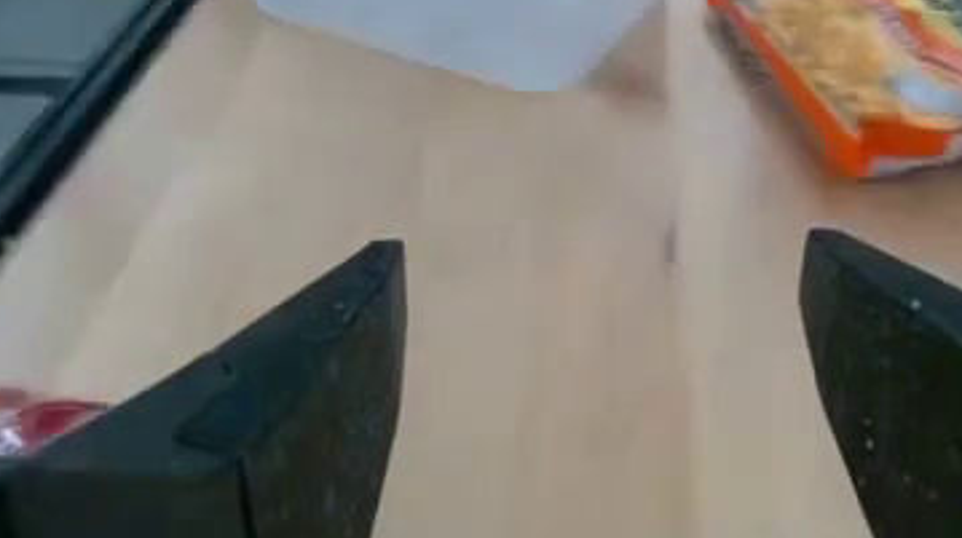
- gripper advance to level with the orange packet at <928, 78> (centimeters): 20.1
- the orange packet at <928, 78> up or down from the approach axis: down
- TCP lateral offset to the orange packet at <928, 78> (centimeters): right by 13.6
